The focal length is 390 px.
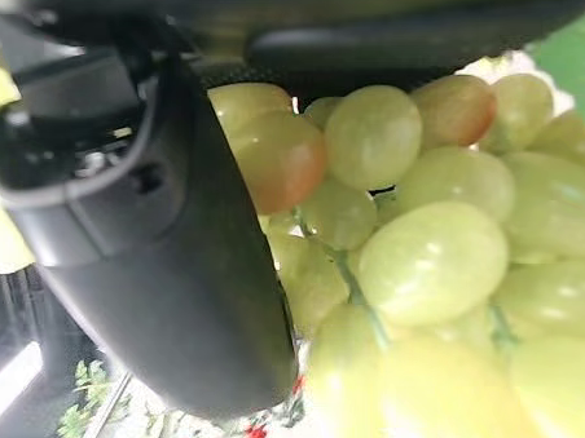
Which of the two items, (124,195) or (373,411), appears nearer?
(124,195)

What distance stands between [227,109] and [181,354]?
5.1 centimetres

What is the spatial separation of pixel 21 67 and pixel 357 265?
7.2 centimetres

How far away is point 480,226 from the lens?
0.078 meters

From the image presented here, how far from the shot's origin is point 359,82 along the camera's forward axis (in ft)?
0.294

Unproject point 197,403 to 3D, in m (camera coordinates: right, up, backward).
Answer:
(-0.019, -0.037, -0.078)

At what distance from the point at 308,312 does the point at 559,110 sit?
2.89 inches

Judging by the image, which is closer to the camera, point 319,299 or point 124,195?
point 124,195

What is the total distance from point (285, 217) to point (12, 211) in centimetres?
6.0

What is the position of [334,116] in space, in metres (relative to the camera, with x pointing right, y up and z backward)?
(0.009, 0.023, -0.086)

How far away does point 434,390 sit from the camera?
0.252ft

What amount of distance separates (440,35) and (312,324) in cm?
6.3

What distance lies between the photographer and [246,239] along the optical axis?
67 millimetres

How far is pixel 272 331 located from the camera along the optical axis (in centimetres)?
7.8

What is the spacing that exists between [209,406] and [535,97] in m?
0.100

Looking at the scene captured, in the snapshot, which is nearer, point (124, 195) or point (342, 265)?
point (124, 195)

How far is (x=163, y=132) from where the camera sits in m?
0.050

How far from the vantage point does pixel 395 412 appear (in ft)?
0.260

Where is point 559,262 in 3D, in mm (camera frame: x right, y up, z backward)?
(59, -10, -90)

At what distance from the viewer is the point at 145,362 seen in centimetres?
6.9

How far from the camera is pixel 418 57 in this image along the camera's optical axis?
0.061m
